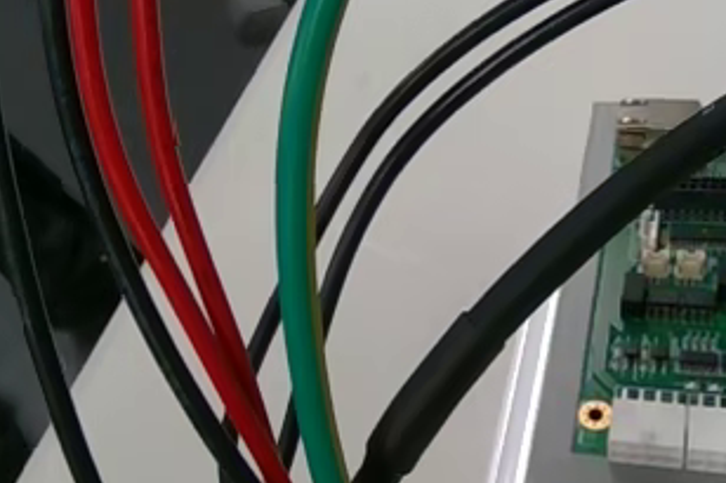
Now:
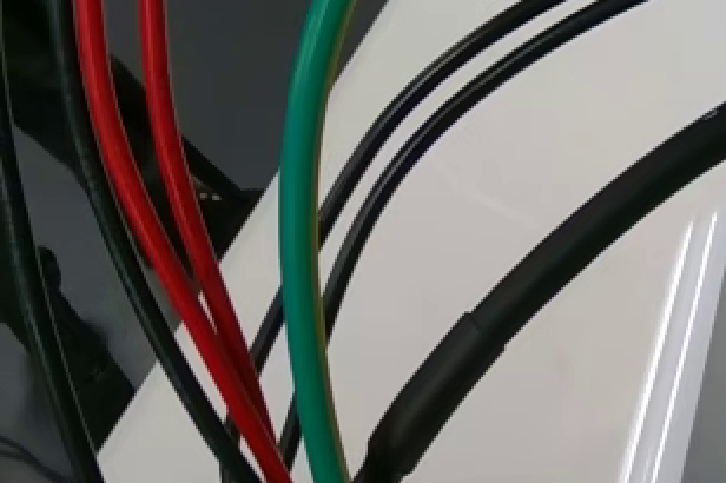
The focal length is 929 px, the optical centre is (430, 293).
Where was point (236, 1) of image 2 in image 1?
[127, 63]
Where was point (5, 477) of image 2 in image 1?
out of view
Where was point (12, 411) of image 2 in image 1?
out of view
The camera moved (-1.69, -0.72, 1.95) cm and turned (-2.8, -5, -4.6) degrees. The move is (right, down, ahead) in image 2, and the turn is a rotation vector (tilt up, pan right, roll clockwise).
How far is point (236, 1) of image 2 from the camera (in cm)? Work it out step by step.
Same point in image 1: (127, 63)
Lens distortion: small
Without the rotation = (127, 63) rotated by (2.8, 5, 4.6) degrees = (232, 0)
Shift in x = 232 − 236 = -4 px, too small to triangulate
Estimated depth ≈ 212.0 cm
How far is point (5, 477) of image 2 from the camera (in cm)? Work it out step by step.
Same point in image 1: out of view, so can't triangulate
Estimated depth ≈ 137.5 cm
